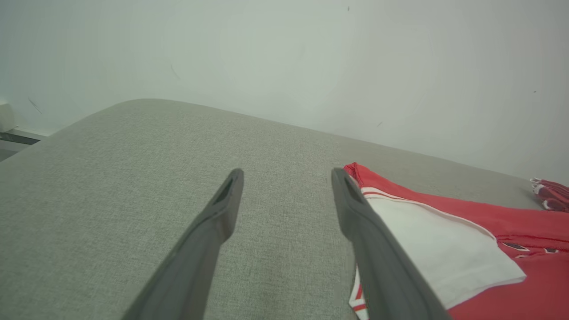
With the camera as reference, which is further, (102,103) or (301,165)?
(102,103)

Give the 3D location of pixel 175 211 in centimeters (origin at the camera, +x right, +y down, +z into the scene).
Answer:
(-11.1, 4.3, 21.4)

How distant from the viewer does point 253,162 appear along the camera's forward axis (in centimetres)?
29.7

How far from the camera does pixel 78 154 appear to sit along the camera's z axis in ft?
0.852

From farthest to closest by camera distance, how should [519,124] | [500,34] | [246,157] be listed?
[519,124] → [500,34] → [246,157]

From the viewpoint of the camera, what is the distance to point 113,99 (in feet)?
1.979

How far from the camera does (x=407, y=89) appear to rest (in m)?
0.569

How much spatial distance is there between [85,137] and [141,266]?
0.244m

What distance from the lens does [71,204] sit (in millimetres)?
201

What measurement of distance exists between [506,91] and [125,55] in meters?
1.029

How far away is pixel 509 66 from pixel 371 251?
0.778 metres

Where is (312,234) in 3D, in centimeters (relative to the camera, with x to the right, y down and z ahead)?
(2.8, 6.8, 22.2)

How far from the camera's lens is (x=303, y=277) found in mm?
188

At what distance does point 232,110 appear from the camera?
615 mm

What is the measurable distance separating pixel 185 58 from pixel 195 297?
2.047ft

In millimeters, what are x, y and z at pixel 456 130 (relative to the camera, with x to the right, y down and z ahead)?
(511, -117, 626)

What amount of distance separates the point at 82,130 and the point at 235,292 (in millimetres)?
342

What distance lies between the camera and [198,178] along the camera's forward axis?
10.05 inches

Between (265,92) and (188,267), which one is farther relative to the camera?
(265,92)

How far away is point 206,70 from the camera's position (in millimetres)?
557

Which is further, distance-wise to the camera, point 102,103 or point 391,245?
point 102,103

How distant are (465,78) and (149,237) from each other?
0.758 m

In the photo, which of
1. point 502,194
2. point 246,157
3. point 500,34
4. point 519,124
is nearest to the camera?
point 246,157
